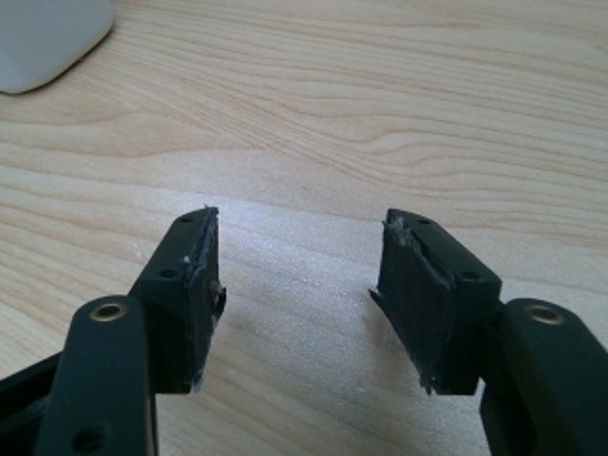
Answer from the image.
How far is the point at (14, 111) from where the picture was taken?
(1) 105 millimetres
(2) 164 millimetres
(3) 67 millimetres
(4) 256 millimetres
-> (2)
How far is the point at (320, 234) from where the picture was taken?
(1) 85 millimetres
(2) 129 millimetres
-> (2)
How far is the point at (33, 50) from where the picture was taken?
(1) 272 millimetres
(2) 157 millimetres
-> (2)
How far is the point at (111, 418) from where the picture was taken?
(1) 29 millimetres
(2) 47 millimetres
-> (2)
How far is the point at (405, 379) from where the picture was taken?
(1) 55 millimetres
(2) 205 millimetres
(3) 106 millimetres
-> (3)
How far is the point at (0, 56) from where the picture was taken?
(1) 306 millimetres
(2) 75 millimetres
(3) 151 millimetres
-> (3)
